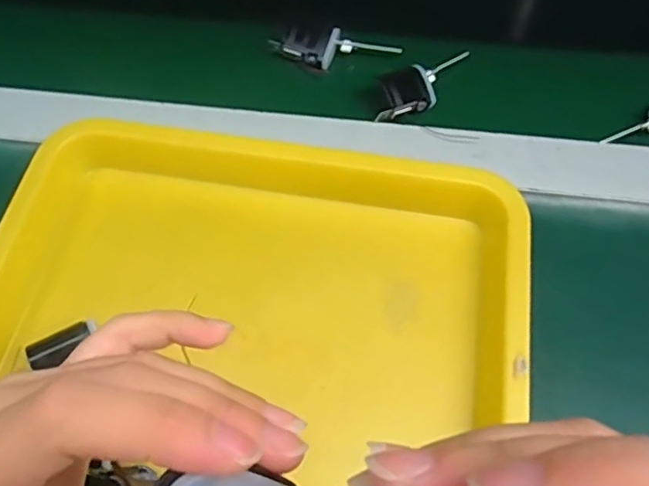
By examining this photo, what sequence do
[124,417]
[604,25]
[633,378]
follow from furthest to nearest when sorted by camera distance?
[604,25]
[633,378]
[124,417]

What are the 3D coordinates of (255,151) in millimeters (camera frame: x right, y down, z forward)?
(-48, -64, 413)

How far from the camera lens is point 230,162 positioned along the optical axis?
1.347ft

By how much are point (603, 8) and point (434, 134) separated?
0.42 meters

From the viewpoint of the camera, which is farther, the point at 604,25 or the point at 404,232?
the point at 604,25

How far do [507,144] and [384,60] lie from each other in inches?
4.84

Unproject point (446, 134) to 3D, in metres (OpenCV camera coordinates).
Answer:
(0.091, -0.081, 0.447)

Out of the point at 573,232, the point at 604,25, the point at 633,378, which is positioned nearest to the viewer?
the point at 633,378

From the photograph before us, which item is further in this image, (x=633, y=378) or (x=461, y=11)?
(x=461, y=11)

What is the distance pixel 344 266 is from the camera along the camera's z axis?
401mm

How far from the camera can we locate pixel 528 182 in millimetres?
418

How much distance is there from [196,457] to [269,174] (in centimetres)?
30.6

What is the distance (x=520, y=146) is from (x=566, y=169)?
0.04 metres

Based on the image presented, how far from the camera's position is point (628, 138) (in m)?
0.44

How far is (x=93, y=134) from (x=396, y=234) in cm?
21.6

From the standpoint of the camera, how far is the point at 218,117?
1.507 ft

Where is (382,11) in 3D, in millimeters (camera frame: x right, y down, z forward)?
(78, -313, 807)

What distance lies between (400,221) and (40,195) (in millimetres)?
239

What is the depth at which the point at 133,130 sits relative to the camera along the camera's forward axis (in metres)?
0.41

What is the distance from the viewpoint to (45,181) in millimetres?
391

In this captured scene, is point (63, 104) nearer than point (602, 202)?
No

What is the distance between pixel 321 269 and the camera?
0.40 m

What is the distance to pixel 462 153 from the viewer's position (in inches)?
17.32
